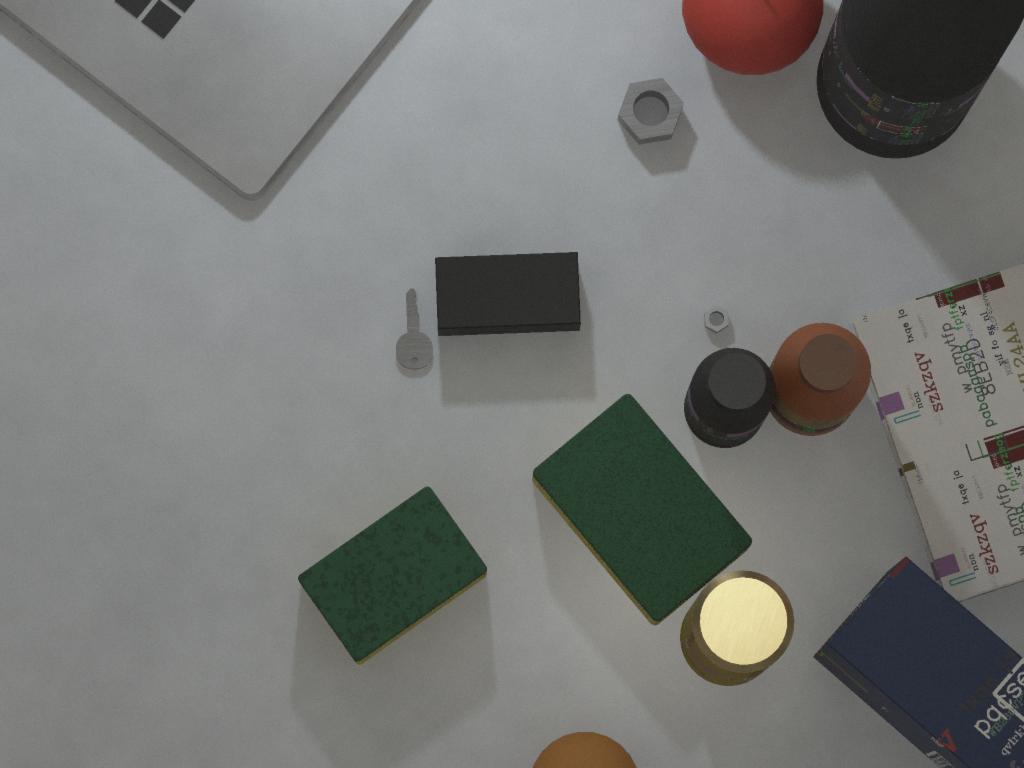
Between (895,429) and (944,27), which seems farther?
(895,429)

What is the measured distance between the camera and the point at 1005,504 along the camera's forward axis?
2.136 meters

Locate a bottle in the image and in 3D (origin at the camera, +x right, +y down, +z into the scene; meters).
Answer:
(729, 397), at (0.114, 0.007, 2.051)

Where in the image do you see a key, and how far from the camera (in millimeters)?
(413,339), 2165 millimeters

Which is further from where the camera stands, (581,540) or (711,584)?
(581,540)

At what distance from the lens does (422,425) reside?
7.093ft

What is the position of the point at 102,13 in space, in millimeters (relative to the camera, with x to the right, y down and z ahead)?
(-229, -207, 2179)

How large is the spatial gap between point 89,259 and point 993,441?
0.510 meters

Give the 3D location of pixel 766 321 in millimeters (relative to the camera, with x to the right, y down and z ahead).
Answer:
(142, -35, 2171)

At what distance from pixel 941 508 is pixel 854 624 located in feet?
0.388

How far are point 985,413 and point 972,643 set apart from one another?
0.505 feet

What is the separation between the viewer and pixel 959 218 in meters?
2.179

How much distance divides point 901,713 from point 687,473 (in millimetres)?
178

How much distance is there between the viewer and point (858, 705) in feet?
7.032

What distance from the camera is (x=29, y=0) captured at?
7.152 feet

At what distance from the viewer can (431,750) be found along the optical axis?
2139mm

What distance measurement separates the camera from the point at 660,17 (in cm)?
219.3

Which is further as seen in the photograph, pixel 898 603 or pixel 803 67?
pixel 803 67

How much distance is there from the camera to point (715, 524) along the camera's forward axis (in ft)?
6.955
